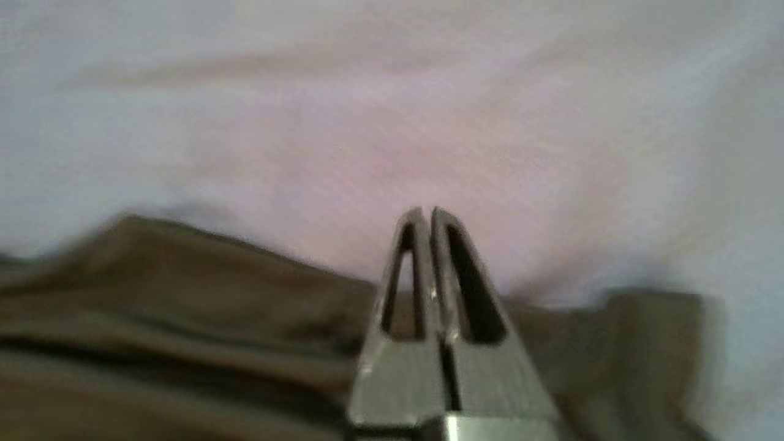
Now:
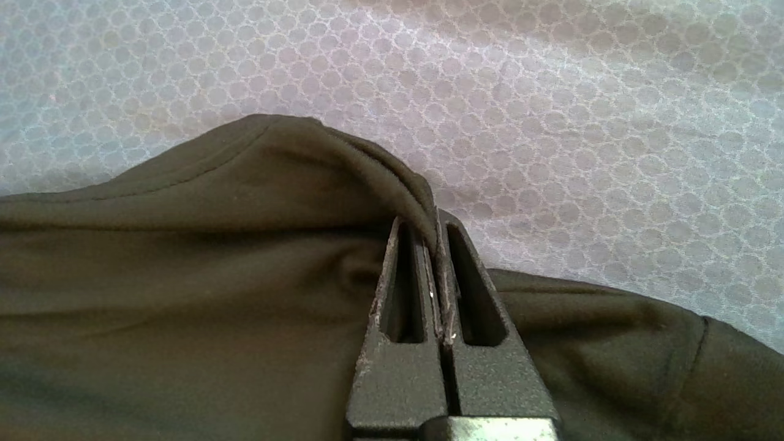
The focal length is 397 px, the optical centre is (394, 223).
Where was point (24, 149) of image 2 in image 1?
out of view
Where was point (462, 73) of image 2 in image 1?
[185, 111]
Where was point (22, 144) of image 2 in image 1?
out of view
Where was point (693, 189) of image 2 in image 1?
[294, 136]
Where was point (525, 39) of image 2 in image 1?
[210, 85]
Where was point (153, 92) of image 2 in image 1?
[44, 164]
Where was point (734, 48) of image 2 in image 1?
[298, 62]
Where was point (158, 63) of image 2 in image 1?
[42, 149]
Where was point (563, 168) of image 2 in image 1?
[238, 143]
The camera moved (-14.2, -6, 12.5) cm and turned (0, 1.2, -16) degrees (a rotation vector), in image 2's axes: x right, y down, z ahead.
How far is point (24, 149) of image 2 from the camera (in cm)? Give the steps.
In image 1: out of view, so can't triangulate
Estimated depth ≈ 15.2 cm
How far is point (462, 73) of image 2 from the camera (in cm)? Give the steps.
In image 1: (185, 111)
Lens distortion: small
With the camera's turn undone = (185, 111) rotated by (0, -1.2, 16) degrees = (214, 55)
Disparity in x = 214 − 462 = -248 px
Pixels from centre = 214 − 394 = -180 px
Depth = (focal length × move right − pixels from centre × move ahead) ÷ disparity = (397 × (-14.2) − (-180) × 12.5) ÷ (-248) = (-5637.4 − (-2250)) ÷ (-248) = -3387.4 ÷ (-248) = 13.7 cm
